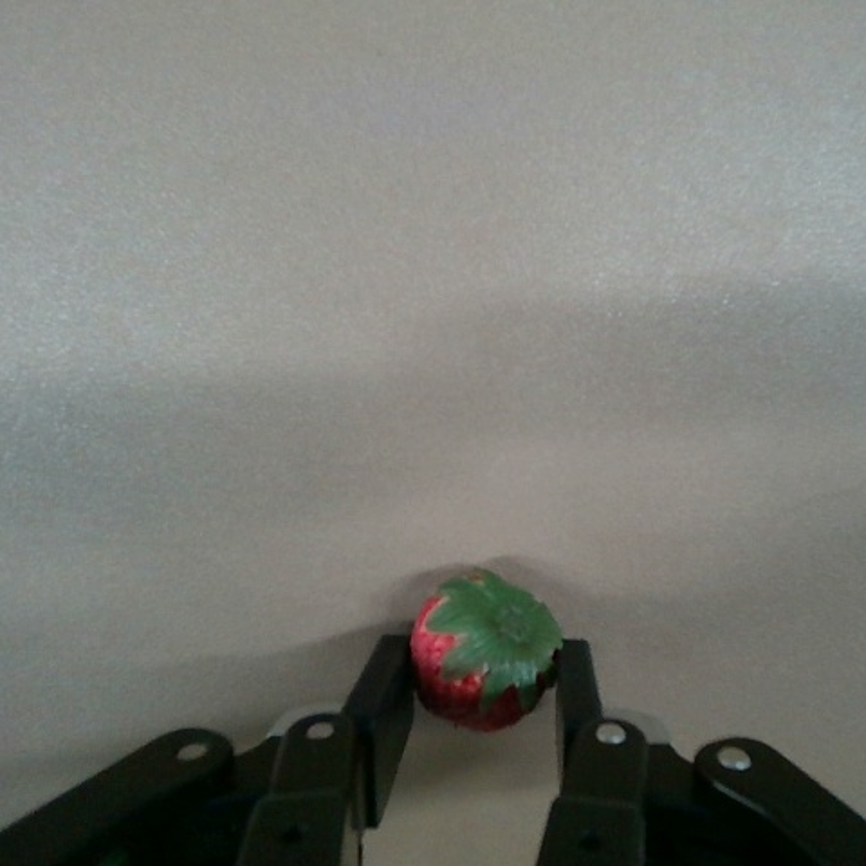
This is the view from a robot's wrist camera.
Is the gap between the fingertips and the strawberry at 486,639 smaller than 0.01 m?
no

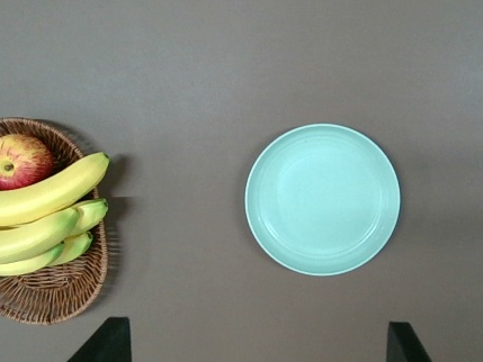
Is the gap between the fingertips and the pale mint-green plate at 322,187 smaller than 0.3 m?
no

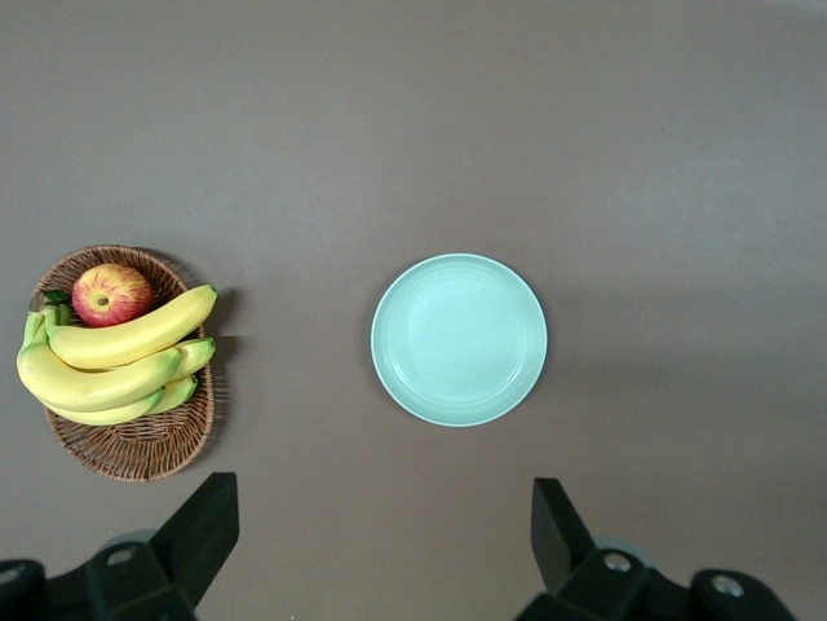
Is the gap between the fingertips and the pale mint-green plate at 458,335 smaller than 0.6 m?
yes

